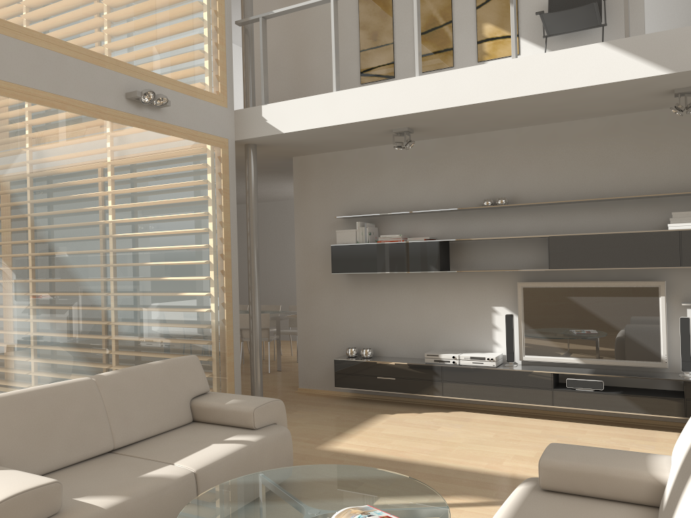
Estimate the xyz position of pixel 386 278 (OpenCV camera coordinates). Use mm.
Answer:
(432, 204, 6337)

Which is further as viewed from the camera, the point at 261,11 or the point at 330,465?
the point at 261,11

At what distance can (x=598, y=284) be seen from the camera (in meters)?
5.25

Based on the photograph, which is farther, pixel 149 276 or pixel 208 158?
pixel 208 158

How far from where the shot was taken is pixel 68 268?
424 cm

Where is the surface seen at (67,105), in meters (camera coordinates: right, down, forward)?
(-1.98, -1.09, 4.26)

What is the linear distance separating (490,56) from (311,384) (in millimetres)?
3953

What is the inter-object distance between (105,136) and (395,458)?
327 cm

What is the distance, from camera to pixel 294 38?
22.5ft

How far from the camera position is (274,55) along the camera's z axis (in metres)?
7.00

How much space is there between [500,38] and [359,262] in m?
2.57

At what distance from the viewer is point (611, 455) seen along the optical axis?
2653mm

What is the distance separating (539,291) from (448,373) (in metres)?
1.15

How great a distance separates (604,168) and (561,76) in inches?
49.2

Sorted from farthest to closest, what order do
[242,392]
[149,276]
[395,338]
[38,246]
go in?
[242,392]
[395,338]
[149,276]
[38,246]

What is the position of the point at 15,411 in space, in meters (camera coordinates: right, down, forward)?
(-1.66, 0.77, 3.01)

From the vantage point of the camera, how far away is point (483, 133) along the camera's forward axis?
5828 mm

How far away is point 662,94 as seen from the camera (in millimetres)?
4634

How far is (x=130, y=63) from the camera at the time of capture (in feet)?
15.7

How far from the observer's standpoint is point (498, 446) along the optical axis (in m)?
4.66

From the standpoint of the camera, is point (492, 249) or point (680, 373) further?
point (492, 249)

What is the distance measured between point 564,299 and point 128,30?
4.35 m

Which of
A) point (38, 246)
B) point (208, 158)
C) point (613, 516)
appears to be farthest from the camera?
point (208, 158)
